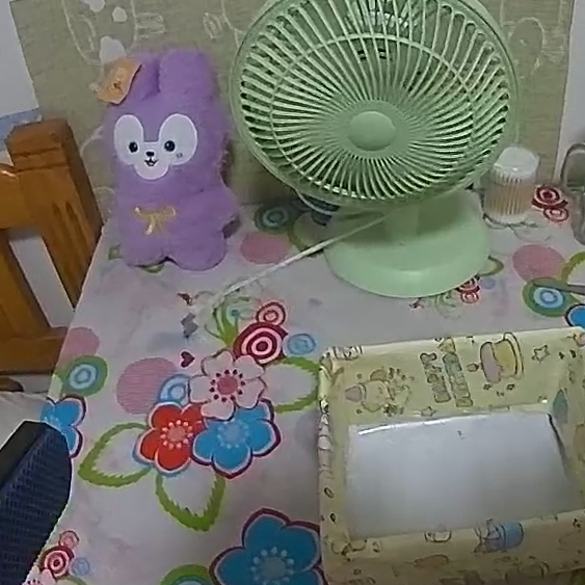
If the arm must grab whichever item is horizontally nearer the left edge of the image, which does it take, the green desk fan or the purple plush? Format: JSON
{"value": "the purple plush"}

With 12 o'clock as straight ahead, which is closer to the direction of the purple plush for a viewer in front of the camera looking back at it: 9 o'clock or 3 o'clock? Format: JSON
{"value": "3 o'clock"}

